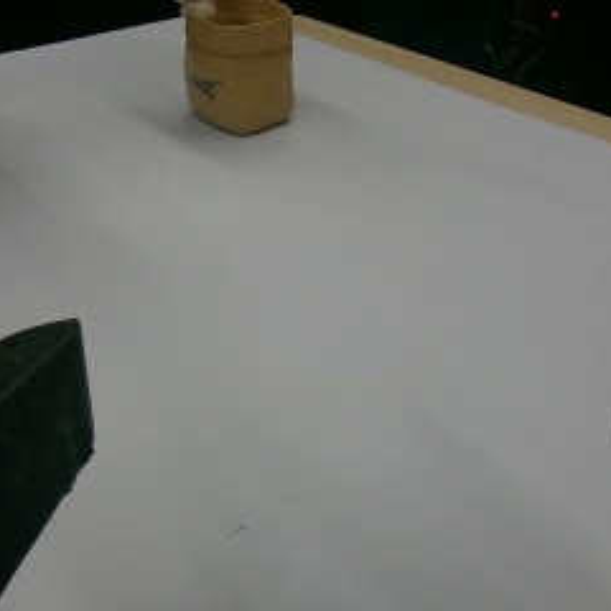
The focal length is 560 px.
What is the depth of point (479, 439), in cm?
21.2
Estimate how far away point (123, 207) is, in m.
0.33
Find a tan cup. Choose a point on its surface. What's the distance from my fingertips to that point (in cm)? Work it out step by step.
Where the fingertips would meet: pixel (353, 337), depth ≈ 11.2 cm
Tan cup: pixel (238, 64), depth ≈ 36.9 cm
Ahead = object depth - fingertip depth = 36.9 - 11.2 = 25.7 cm
Right of the fingertips ≈ -5.7 cm
Down from the fingertips ≈ -16.7 cm
Total distance = √(ahead² + right² + down²) = √(25.7² + (-5.7)² + (-16.7)²) = 31.2 cm
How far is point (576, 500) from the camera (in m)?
0.19
